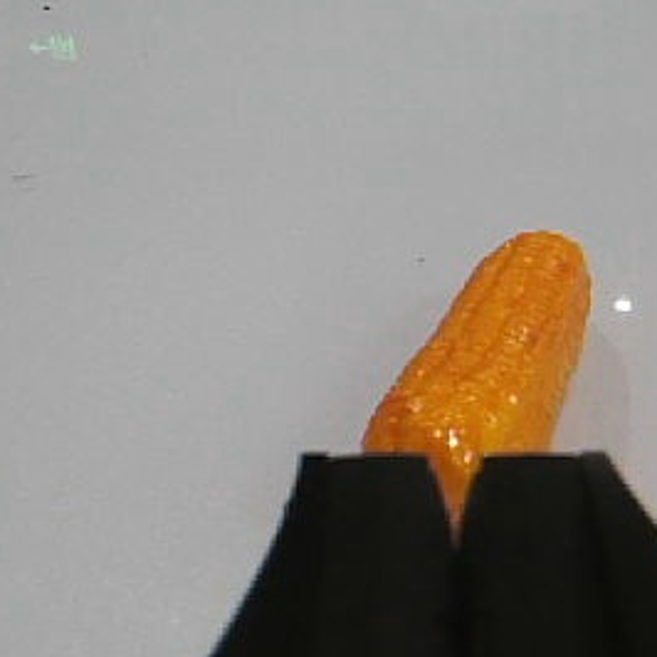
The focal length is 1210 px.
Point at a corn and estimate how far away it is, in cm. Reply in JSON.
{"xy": [480, 393], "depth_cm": 31.9}
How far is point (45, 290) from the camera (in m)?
0.460
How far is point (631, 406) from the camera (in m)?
0.379
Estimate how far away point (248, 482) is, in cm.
36.3
